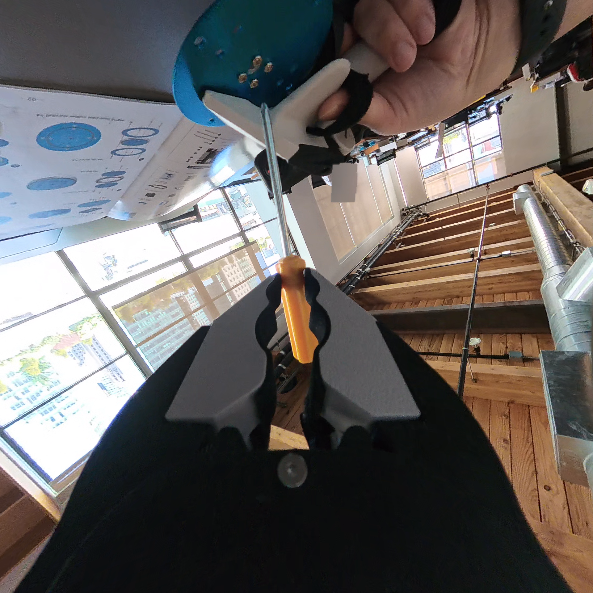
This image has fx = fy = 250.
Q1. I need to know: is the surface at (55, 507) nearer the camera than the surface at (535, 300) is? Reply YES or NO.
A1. YES

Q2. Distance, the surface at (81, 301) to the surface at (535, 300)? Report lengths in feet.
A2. 16.4 feet

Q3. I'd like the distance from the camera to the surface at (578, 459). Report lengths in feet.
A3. 4.1 feet

